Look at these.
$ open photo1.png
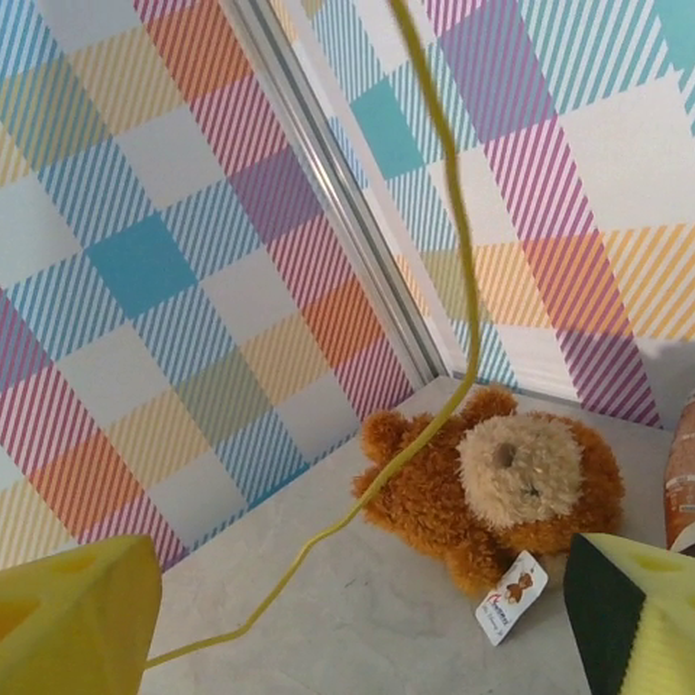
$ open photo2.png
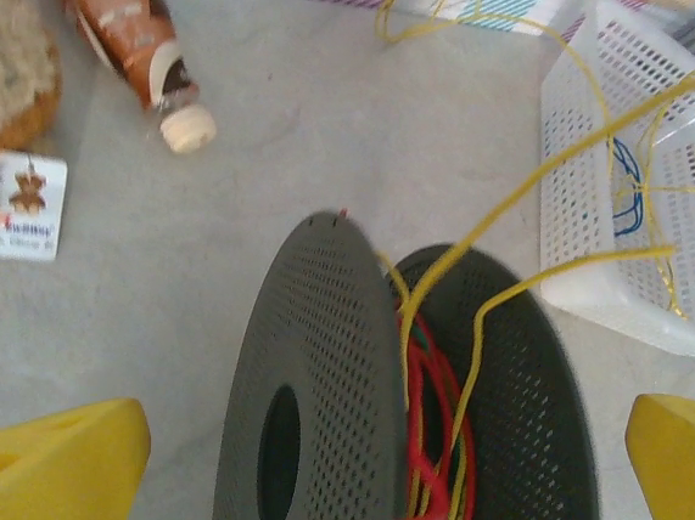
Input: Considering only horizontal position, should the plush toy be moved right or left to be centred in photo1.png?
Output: left
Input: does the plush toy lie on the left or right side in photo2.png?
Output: left
